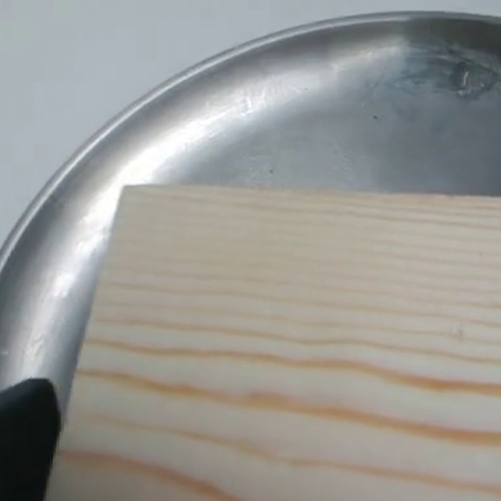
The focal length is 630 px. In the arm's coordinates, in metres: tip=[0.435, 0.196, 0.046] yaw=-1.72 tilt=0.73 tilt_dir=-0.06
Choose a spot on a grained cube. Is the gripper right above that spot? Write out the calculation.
Grained cube: at (314, 321)
Spot straight below the gripper: (307, 461)
Error right in the image ≈ 0.002 m
Error up in the image ≈ 0.021 m
Image right, in the arm's axes = (cos(yaw), sin(yaw)) = (cos(-1.72), sin(-1.72)) = (-0.149, -0.989)
Image up, in the arm's axes = (-sin(yaw), cos(yaw)) = (0.989, -0.149)
Move = error right · image right + error up · image up = 0.002 · (-0.149, -0.989) + 0.021 · (0.989, -0.149) = (0.020, -0.005) m
Goal = tip + move = (0.435, 0.196) + (0.020, -0.005) = (0.455, 0.191) m
Length of the move = √(0.020² + (-0.005)²) = 0.021 m
Lined up (within 0.02 m)? 0.021 ≥ 0.02, so no
